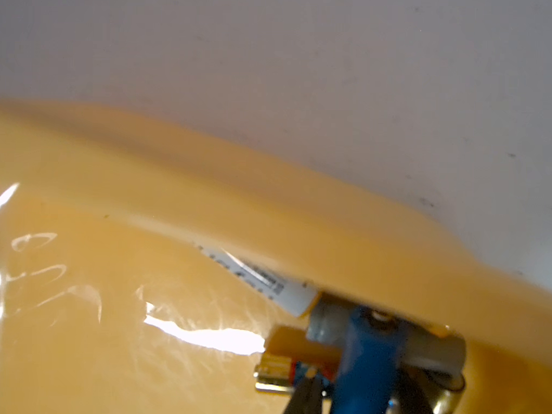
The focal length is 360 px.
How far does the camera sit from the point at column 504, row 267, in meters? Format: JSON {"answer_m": 0.091}
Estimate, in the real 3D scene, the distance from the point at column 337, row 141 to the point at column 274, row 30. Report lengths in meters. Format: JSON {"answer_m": 0.028}
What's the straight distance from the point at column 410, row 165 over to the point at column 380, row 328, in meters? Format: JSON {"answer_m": 0.038}
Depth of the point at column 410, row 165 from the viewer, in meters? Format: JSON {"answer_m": 0.088}
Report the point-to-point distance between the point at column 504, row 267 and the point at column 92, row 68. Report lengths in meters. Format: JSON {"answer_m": 0.115}
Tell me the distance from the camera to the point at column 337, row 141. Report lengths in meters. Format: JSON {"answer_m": 0.090}
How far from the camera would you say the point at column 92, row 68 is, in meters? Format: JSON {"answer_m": 0.096}
